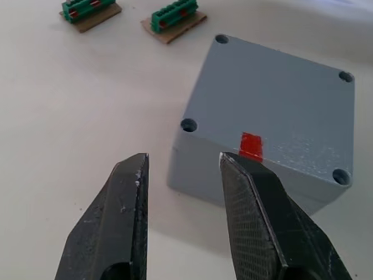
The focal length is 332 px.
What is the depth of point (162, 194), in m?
0.185
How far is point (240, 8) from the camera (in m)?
0.284
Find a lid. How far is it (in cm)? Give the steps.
Location: (278, 96)
Edges: (196, 83), (353, 143)
Size in pixels = sqrt((353 - 196)^2 + (143 - 83)^2) = 168 px
True size: about 7.5 cm
Distance = focal length * true size / size in pixels = 332 * 7.5 / 168 = 14.8 cm
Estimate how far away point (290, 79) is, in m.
0.164
